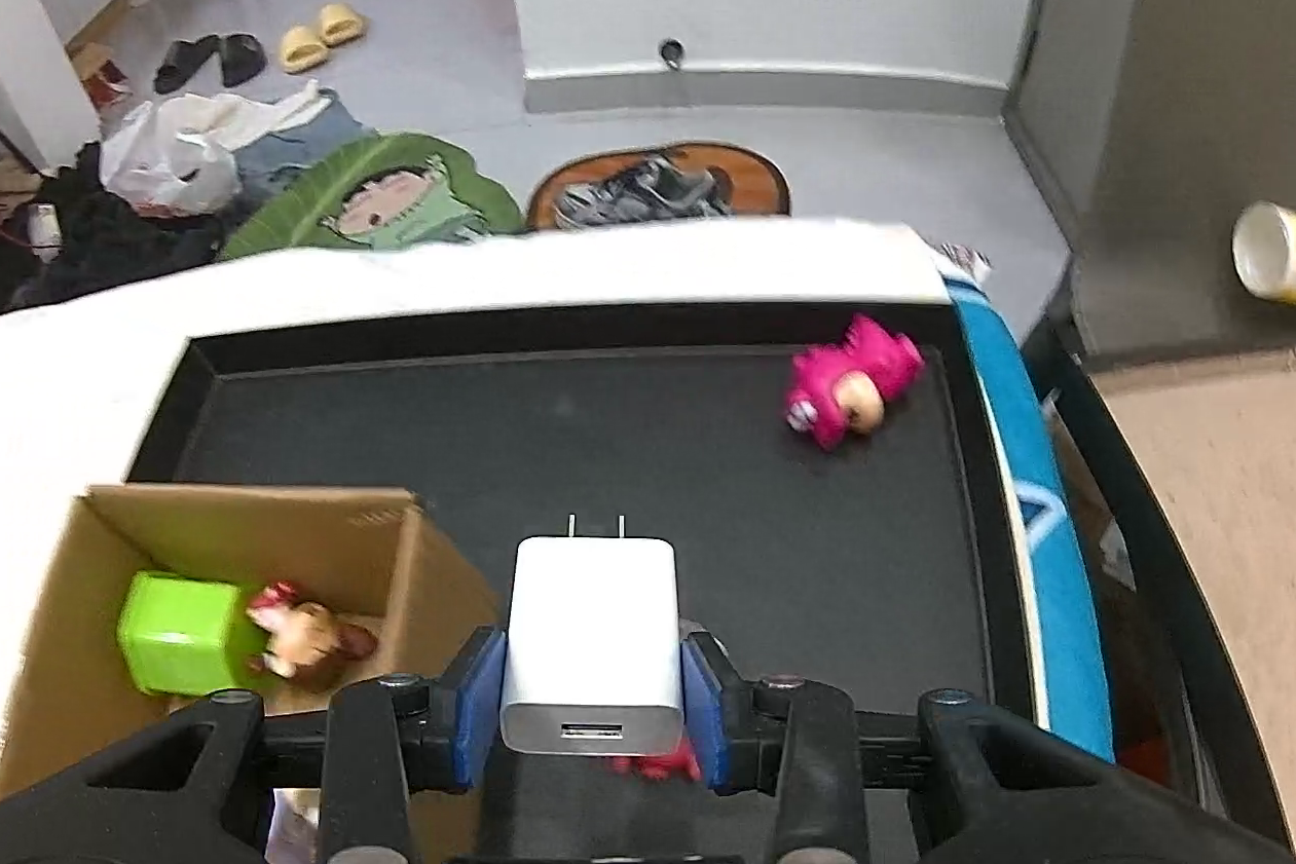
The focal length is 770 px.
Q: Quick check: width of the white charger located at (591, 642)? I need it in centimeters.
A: 3.1
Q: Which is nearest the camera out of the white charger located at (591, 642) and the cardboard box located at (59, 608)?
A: white charger
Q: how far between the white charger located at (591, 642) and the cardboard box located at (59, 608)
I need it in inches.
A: 9.5
